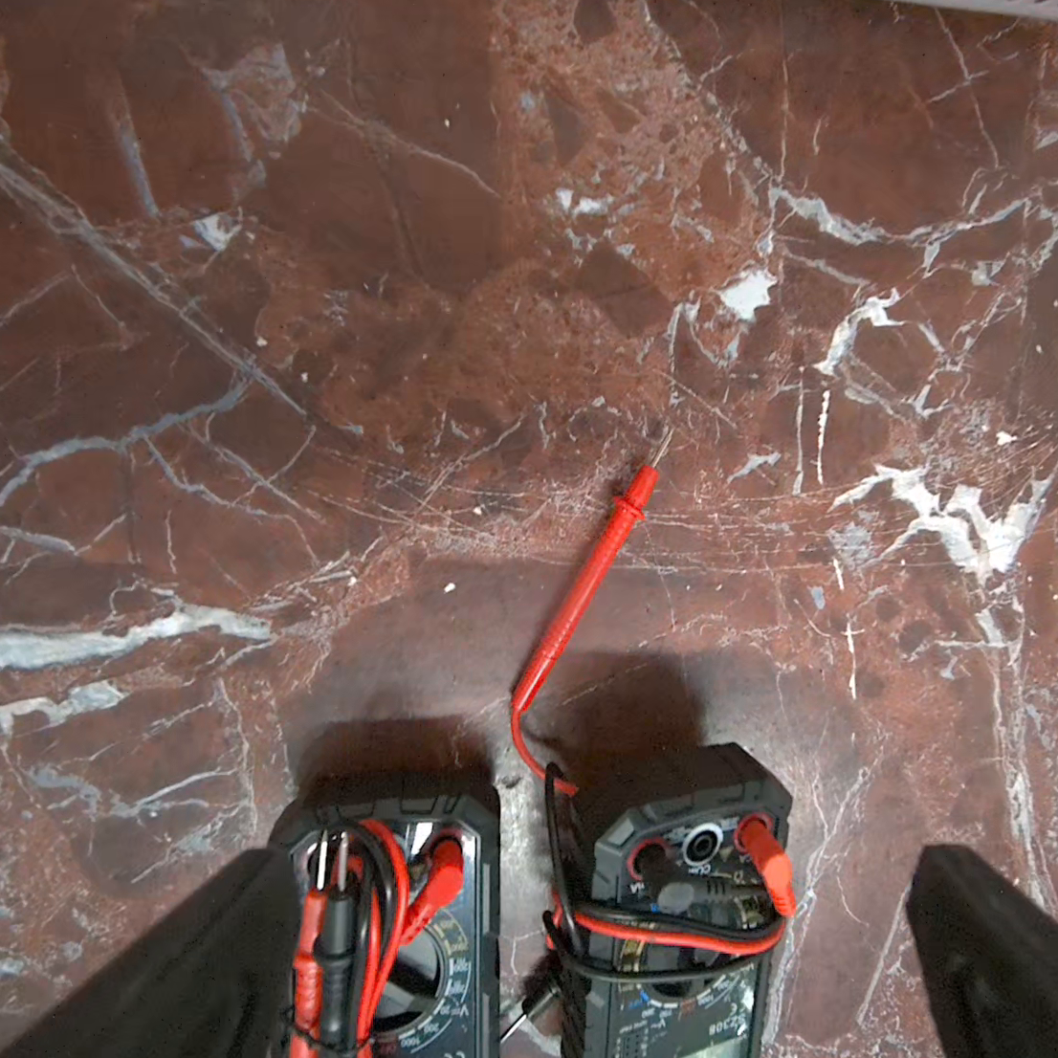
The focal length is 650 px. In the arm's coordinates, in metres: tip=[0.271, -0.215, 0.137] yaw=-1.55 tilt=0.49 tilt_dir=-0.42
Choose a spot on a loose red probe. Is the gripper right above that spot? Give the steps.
Loose red probe: at (588, 583)
Where the gripper would land: (518, 664)
Error right in the picture: about 0.023 m
Error up in the picture: about 0.027 m
Picture right, in the arm's axes = (cos(yaw), sin(yaw)) = (cos(-1.55), sin(-1.55)) = (0.021, -1.000)
Picture up, in the arm's axes = (-sin(yaw), cos(yaw)) = (1.000, 0.021)
Move = error right * picture right + error up * picture up = 0.023 * (0.021, -1.000) + 0.027 * (1.000, 0.021) = (0.027, -0.022) m
New position = tip + move = (0.271, -0.215) + (0.027, -0.022) = (0.298, -0.237) m
Distance to move = sqrt(0.027^2 + (-0.022)^2) = 0.035 m
Lined up (within 0.02 m)? 0.035 >= 0.02, so no
